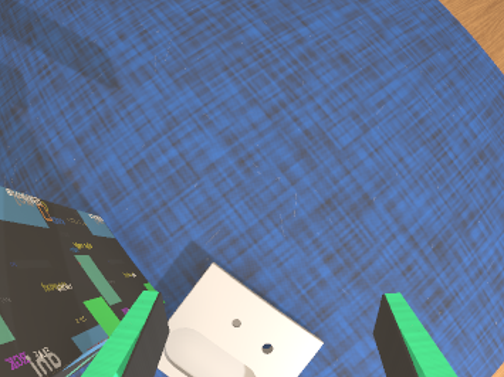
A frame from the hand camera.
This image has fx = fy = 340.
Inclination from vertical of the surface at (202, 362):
90°
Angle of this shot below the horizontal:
79°
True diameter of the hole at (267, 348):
0.7 cm
